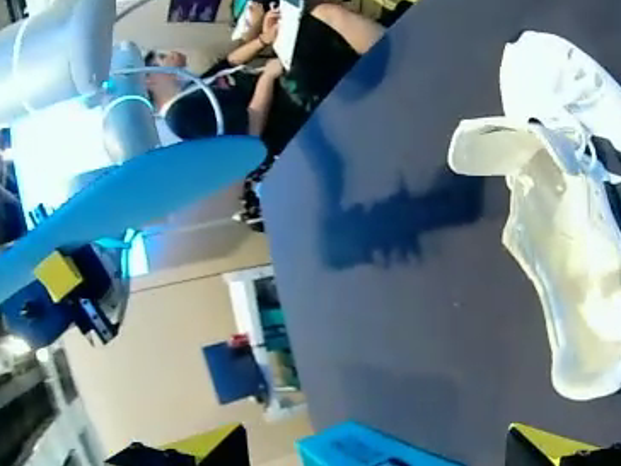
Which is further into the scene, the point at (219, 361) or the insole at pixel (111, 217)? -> point at (219, 361)
